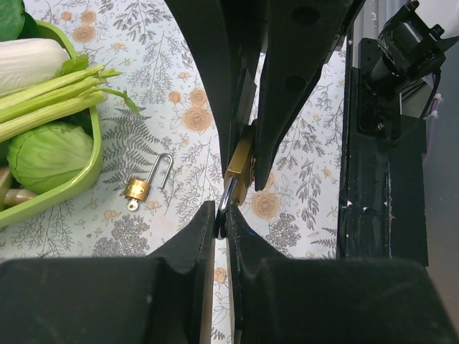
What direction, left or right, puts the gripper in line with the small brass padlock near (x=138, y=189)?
left

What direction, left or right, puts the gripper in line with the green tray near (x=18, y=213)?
left

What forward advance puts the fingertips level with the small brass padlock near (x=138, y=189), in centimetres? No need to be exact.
approximately 15 centimetres

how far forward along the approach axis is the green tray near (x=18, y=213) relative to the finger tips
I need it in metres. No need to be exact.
approximately 0.08 metres

